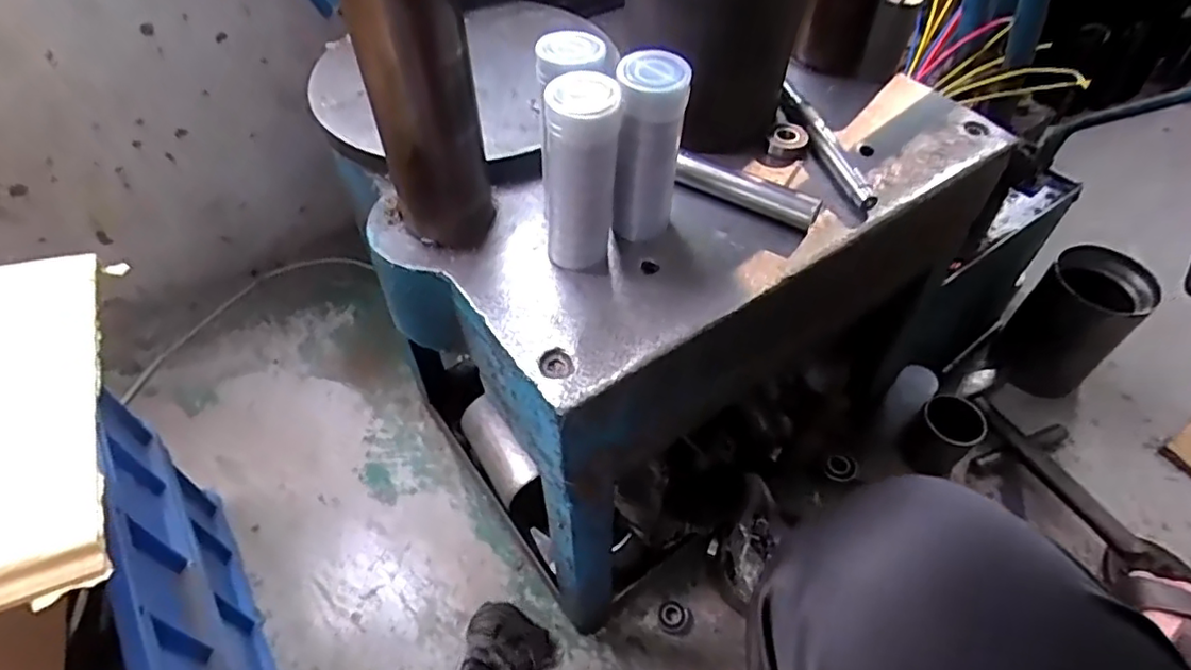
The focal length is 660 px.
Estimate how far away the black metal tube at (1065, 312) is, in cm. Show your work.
Endpoints: (1008, 382), (1132, 258)
Physical size ≈ 23.4 cm
Apparent size = √((1132 - 1008)² + (382 - 258)²) = 175 px
Distance = focal length × physical size / apparent size = 660 × 23.4 / 175 = 88.3 cm
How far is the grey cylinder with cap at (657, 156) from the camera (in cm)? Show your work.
Endpoints: (653, 49), (651, 239)
Physical size ≈ 12.2 cm
Apparent size = √((653 - 651)² + (239 - 49)²) = 190 px
Distance = focal length × physical size / apparent size = 660 × 12.2 / 190 = 42.4 cm
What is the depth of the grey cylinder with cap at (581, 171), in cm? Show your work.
Endpoints: (583, 71), (578, 270)
Physical size ≈ 12.2 cm
Apparent size = √((583 - 578)² + (270 - 71)²) = 199 px
Distance = focal length × physical size / apparent size = 660 × 12.2 / 199 = 40.5 cm
